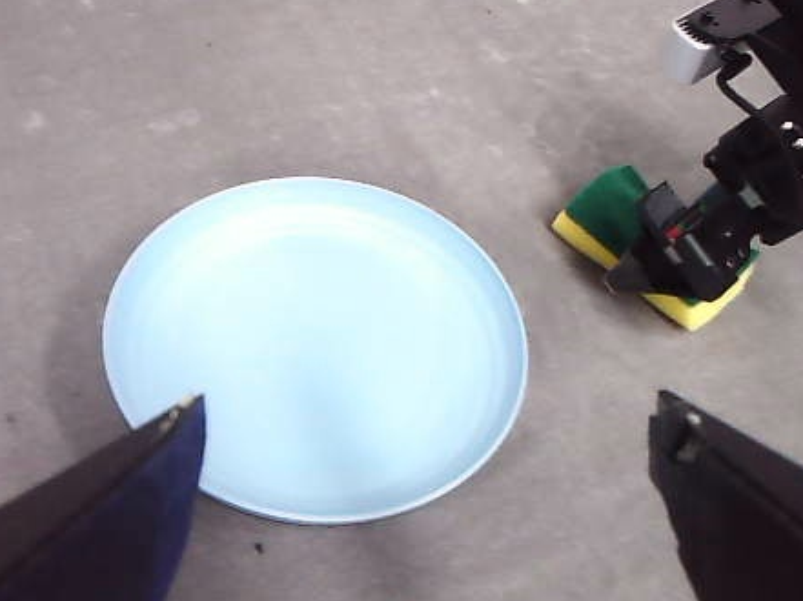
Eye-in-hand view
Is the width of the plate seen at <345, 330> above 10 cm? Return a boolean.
true
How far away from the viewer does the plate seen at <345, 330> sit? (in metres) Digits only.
0.420
